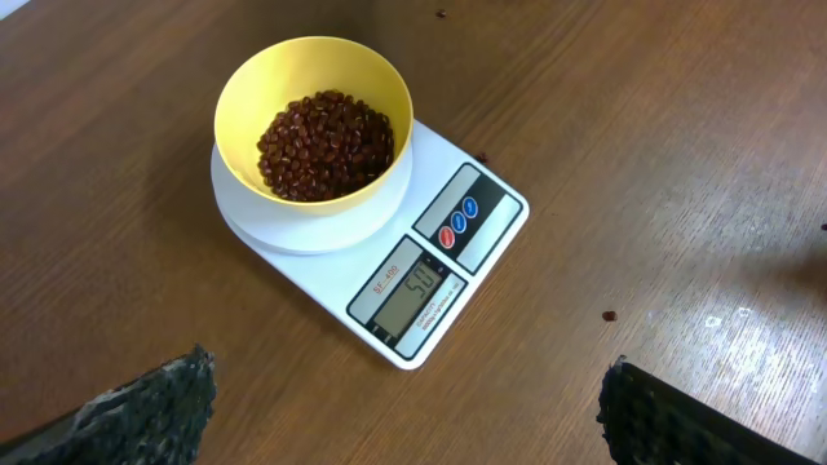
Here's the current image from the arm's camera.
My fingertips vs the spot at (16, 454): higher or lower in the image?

In the image, the fingertips appear higher than the spot at (16, 454).

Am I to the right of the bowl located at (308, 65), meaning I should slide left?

Yes.

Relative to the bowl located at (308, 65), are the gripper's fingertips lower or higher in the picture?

The gripper's fingertips are lower in the picture.

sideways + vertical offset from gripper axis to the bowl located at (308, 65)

Move 72 mm left and 50 mm up.

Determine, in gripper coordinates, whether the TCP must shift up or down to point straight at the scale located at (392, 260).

It's down in the gripper's frame.

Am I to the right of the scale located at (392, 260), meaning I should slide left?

Yes.

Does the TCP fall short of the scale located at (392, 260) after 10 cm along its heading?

Yes.

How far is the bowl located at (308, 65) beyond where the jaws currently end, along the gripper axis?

The bowl located at (308, 65) is 237 mm ahead.

